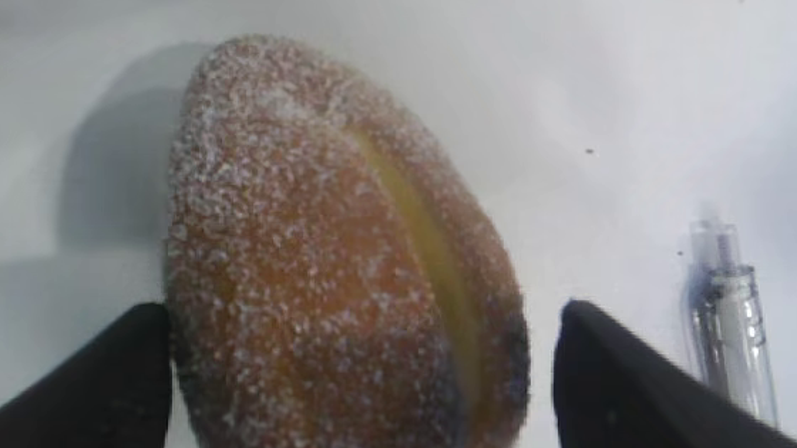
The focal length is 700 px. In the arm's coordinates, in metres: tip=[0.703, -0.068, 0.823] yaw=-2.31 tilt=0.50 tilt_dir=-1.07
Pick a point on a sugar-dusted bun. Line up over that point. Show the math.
Sugar-dusted bun: pixel (338, 305)
Spot straight below the gripper: (364, 352)
Error right in the image ≈ -0.008 m
Error up in the image ≈ 0.010 m
Image right, in the arm's axes = (cos(yaw), sin(yaw)) = (cos(-2.31), sin(-2.31)) = (-0.674, -0.739)
Image up, in the arm's axes = (-sin(yaw), cos(yaw)) = (0.739, -0.674)
Move = error right * image right + error up * image up = -0.008 * (-0.674, -0.739) + 0.010 * (0.739, -0.674) = (0.013, -0.001) m
Target = tip + move = (0.703, -0.068) + (0.013, -0.001) = (0.716, -0.069) m
Length of the move = sqrt(0.013^2 + (-0.001)^2) = 0.013 m
Lined up already (within 0.02 m)? 0.013 < 0.02, so yes
